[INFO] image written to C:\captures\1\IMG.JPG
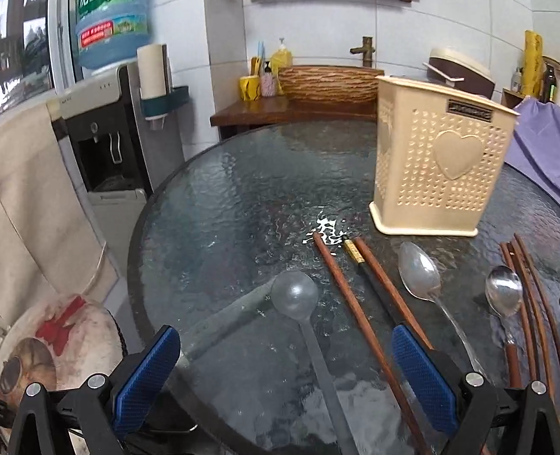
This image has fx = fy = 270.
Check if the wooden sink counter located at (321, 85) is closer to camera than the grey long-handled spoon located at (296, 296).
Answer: No
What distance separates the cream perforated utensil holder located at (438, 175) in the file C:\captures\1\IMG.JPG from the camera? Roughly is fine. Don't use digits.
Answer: Twenty-two centimetres
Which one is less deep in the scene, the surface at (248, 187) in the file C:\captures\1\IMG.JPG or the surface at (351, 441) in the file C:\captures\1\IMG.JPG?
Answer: The surface at (351, 441) in the file C:\captures\1\IMG.JPG
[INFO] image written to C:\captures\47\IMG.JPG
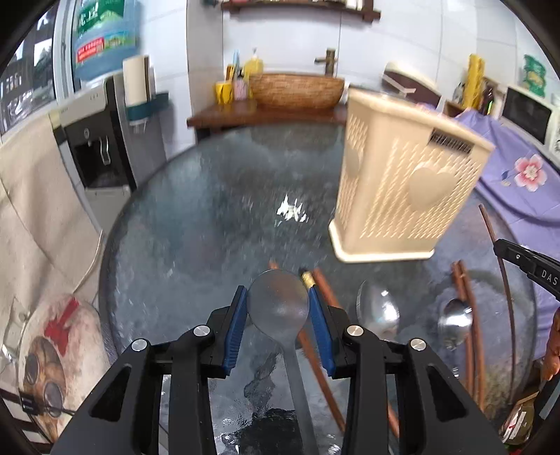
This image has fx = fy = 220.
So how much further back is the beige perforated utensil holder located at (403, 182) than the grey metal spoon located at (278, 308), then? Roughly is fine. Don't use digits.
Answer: Three centimetres
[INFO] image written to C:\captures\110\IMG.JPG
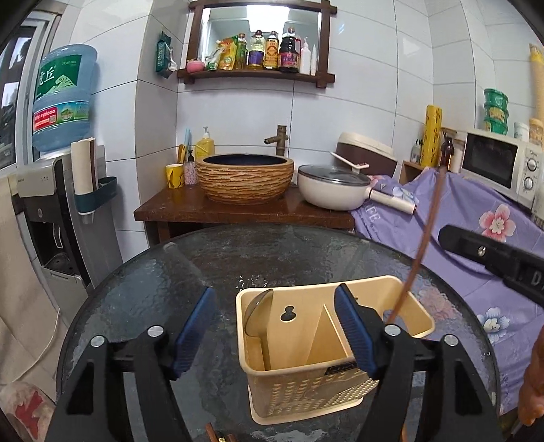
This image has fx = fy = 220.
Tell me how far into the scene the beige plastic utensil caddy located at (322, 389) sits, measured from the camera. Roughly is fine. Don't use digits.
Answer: Twelve centimetres
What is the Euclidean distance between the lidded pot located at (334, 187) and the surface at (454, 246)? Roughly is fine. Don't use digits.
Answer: Sixty-one centimetres
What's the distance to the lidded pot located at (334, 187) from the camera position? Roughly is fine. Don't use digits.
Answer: Seventy centimetres
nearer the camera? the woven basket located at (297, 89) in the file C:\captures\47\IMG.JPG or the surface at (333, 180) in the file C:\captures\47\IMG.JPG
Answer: The surface at (333, 180) in the file C:\captures\47\IMG.JPG
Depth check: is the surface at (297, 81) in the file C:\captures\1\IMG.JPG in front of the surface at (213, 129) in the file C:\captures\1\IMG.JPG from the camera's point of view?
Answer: Yes
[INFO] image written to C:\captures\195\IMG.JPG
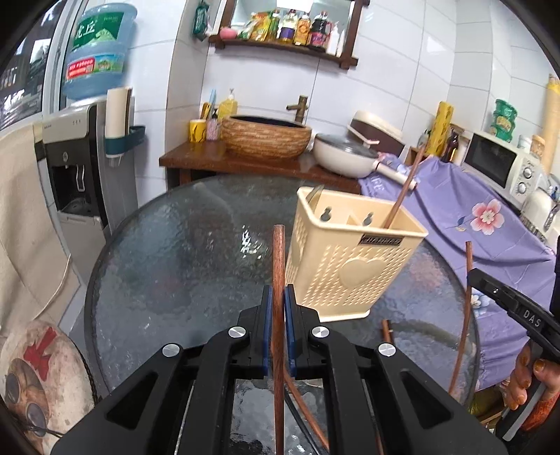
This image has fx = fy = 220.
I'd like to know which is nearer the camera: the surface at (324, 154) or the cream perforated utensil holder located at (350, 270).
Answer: The cream perforated utensil holder located at (350, 270)
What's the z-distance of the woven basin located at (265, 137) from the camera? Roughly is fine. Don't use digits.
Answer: Seventy-one centimetres
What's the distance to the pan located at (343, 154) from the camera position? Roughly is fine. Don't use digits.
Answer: Seventy-three centimetres
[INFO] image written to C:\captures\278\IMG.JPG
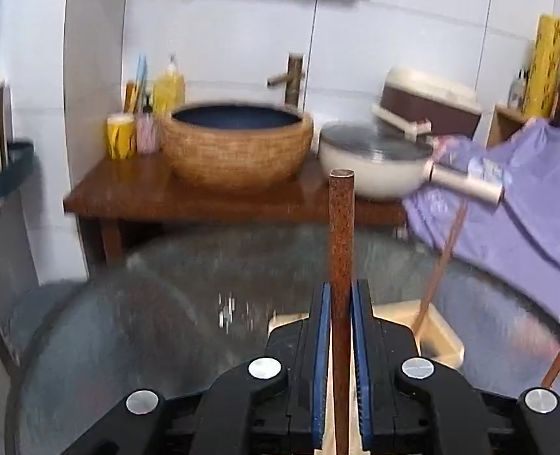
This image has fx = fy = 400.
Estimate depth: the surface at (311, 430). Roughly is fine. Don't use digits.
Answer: Seven centimetres
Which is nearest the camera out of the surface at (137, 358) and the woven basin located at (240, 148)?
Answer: The surface at (137, 358)
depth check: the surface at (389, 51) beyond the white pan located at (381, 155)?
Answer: Yes
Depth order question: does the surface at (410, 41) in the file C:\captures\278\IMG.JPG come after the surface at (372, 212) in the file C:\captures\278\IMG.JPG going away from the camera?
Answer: Yes
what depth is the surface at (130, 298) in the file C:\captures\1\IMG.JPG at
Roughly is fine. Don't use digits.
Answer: Twenty-one centimetres
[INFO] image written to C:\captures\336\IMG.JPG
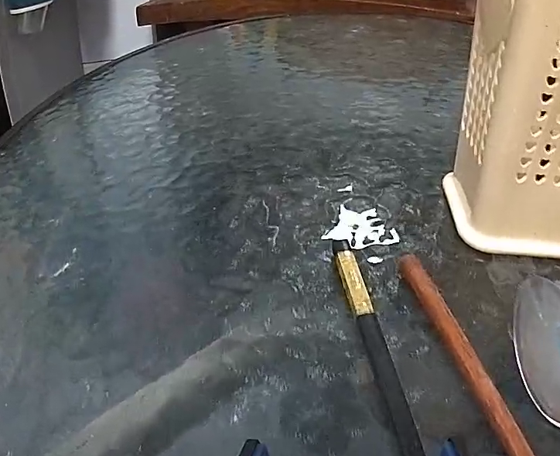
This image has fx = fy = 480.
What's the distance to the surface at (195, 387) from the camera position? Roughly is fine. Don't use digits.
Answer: Fifteen centimetres
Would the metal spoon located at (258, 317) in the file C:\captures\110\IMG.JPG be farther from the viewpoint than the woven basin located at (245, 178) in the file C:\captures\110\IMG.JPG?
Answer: No
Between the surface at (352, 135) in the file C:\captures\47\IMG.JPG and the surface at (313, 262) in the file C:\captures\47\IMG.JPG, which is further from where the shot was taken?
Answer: The surface at (313, 262) in the file C:\captures\47\IMG.JPG
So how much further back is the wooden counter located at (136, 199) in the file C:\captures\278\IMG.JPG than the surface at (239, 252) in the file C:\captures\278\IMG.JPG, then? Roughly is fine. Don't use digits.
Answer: Fifteen centimetres
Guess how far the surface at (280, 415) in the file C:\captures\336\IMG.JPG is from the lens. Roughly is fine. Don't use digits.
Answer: Fourteen centimetres
